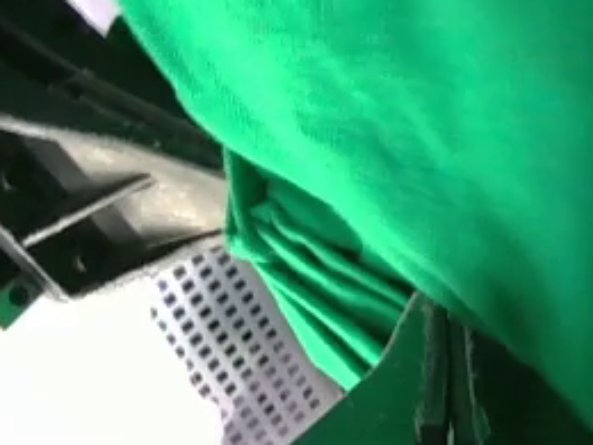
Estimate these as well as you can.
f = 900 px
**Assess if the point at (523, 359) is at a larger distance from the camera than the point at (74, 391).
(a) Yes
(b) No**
(b)

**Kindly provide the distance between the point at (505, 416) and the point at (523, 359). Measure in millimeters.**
15 mm

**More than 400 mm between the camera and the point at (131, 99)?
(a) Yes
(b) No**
(b)

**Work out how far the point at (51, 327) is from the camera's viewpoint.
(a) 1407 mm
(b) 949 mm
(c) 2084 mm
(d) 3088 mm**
(b)

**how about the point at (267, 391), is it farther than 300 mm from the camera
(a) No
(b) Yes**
(b)

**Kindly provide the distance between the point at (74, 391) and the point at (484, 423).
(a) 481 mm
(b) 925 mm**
(b)

